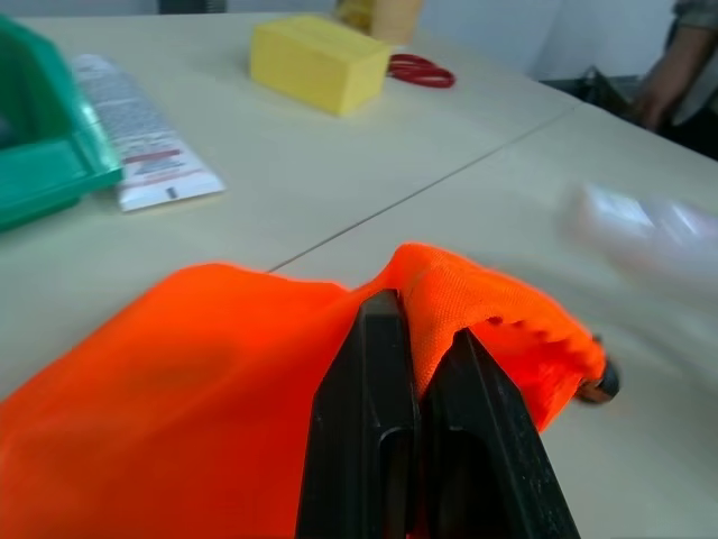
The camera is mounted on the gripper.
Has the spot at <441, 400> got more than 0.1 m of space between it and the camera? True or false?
False

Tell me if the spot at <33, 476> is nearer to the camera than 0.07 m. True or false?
False

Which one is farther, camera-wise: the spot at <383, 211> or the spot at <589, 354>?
spot at <383, 211>

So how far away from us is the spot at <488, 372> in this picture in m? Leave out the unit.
0.066

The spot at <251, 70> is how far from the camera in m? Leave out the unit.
0.412

